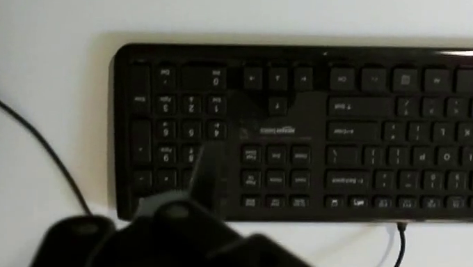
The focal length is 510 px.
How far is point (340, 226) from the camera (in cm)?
42.4
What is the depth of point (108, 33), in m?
0.386
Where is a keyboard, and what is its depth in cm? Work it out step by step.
Pixel: (366, 132)
Endpoints: (404, 218), (406, 48)
Apparent size = sqrt((406 - 404)^2 + (218 - 48)^2) = 170 px
True size ≈ 13.3 cm
Distance from the camera = focal length * true size / apparent size = 510 * 13.3 / 170 = 39.9 cm
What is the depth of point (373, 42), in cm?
39.2
